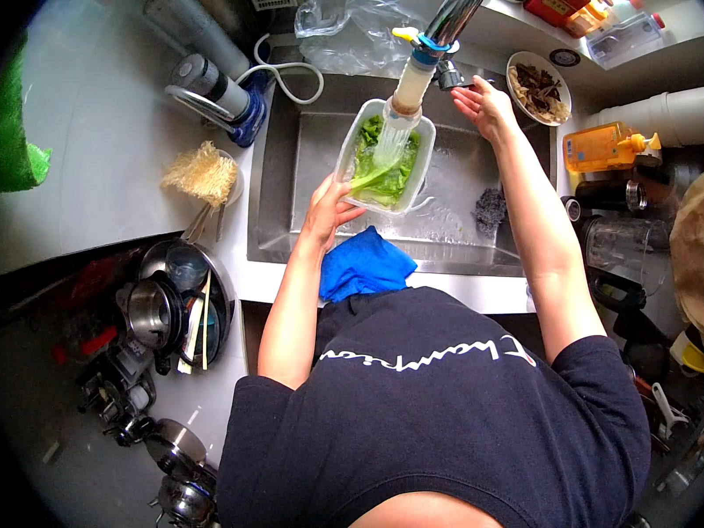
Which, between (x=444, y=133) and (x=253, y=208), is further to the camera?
(x=444, y=133)

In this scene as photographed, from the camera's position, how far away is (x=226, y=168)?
1.220 ft

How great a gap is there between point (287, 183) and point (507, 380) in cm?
62.8

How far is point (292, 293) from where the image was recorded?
14.07 inches

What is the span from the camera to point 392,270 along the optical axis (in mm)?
482

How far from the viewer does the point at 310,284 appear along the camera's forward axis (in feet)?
1.209

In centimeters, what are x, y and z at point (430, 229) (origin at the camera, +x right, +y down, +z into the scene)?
(20.6, -9.0, 69.2)

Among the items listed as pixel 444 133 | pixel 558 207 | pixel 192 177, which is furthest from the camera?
pixel 444 133

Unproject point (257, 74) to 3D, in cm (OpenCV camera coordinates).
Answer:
(-18.7, -35.0, 39.6)

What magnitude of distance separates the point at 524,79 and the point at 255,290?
2.313 feet

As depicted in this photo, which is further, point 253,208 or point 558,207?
point 253,208

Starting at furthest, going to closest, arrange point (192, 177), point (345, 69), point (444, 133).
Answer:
point (444, 133)
point (345, 69)
point (192, 177)

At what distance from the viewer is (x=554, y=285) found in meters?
0.236

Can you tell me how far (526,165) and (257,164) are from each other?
1.457 feet

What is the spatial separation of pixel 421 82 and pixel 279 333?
0.333 meters

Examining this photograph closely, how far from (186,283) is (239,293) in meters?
0.115

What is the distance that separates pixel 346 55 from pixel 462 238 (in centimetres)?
54.4

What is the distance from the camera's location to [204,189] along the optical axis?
34.2 cm

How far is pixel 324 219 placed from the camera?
14.19 inches

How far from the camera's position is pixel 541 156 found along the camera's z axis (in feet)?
1.909

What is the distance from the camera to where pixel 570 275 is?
22.7 cm

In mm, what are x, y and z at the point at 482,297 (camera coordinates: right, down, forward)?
(261, 69, 499)
